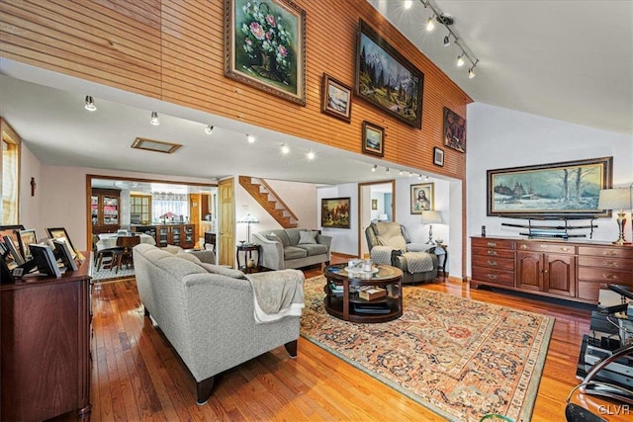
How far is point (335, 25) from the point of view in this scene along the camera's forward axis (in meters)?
2.61

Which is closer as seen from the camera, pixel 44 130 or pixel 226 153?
pixel 44 130

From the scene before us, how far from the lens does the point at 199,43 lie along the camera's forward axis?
66.7 inches

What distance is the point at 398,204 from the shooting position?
6.73 meters

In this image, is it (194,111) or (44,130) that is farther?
(44,130)

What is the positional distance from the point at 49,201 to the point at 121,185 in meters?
3.18

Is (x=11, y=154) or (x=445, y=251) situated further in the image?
(x=445, y=251)

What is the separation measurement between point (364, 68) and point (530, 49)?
4.97ft

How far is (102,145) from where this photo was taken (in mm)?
3654

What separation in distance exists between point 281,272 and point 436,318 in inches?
84.0

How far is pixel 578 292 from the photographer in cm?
365

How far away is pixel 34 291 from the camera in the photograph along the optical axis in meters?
1.50

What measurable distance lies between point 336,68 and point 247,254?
4.90 meters

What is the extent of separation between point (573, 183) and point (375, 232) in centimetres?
318

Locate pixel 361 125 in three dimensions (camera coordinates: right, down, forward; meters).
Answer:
(0.49, -0.94, 2.91)

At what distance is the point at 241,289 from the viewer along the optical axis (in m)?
2.01

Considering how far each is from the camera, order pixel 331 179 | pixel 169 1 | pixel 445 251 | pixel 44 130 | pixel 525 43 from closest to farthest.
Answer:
pixel 169 1
pixel 525 43
pixel 44 130
pixel 445 251
pixel 331 179

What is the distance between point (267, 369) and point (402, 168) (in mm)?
2946

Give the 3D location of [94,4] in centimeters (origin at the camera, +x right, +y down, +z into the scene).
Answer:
(-111, -104, 133)

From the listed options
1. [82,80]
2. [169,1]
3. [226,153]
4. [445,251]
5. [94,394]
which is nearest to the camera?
[82,80]

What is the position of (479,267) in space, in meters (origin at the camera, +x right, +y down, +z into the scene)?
(2.80, 0.97, 4.57)

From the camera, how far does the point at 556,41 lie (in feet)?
7.15

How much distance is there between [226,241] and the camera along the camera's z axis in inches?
259
